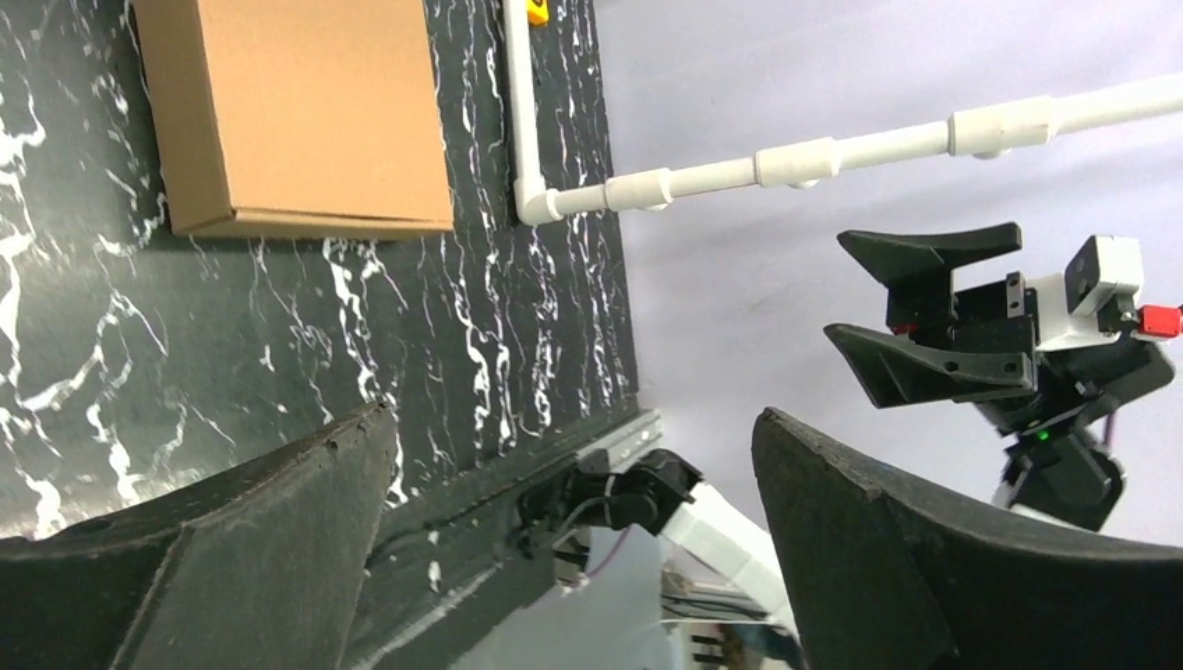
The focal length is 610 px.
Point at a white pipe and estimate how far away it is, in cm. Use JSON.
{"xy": [984, 131], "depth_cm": 45.3}
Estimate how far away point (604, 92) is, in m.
0.903
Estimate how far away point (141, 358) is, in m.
0.328
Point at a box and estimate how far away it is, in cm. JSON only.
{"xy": [293, 83], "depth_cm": 35.5}
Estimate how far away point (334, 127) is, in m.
0.379
